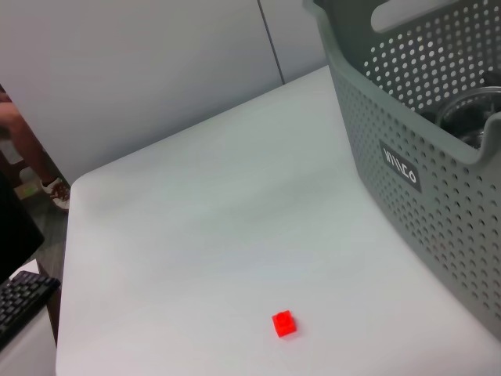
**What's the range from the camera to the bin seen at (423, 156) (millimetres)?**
It's 299 millimetres away.

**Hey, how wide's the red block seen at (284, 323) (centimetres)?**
I'd put it at 1.8 centimetres.

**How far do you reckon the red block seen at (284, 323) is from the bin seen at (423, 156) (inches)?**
Roughly 7.0 inches in a straight line.

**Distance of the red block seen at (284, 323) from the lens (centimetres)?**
The depth is 38.9 centimetres.

